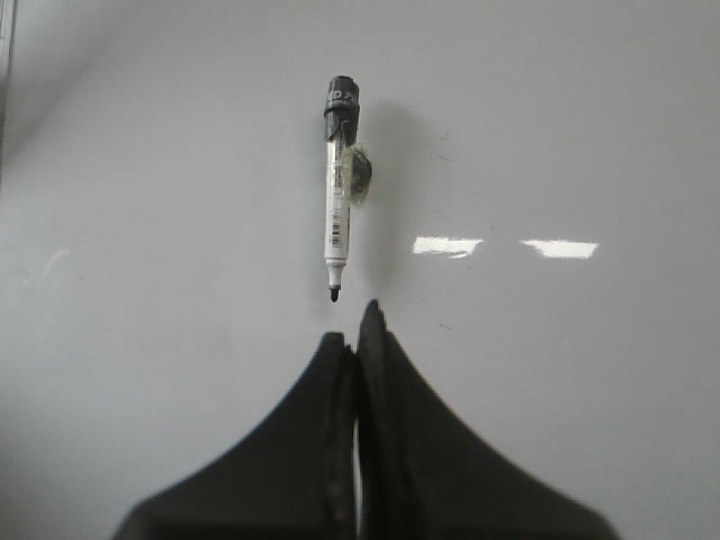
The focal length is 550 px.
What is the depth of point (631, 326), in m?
0.343
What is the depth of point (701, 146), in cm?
35.4
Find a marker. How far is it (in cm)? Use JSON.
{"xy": [341, 106], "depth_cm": 29.9}
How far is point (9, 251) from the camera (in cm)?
36.4
